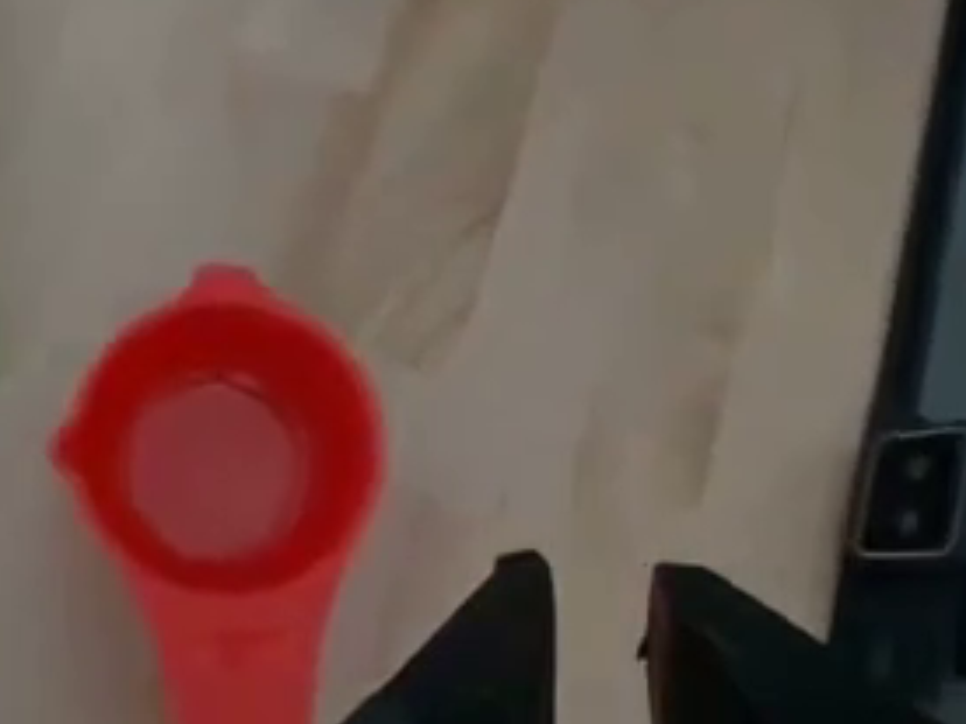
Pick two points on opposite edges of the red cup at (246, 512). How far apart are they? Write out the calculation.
True size ≈ 10.4 cm
Edges: (169, 303), (314, 693)
Size in the image = √((314 − 169)² + (693 − 303)²) = 416 px
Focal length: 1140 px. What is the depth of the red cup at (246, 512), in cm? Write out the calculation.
Depth = focal length × true size / size in the image = 1140 × 10.4 / 416 = 28.5 cm
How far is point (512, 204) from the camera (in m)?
0.368
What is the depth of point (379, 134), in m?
0.355
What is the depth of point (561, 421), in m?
0.362
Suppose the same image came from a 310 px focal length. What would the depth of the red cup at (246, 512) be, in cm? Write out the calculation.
Depth = focal length × true size / size in the image = 310 × 10.4 / 416 = 7.8 cm
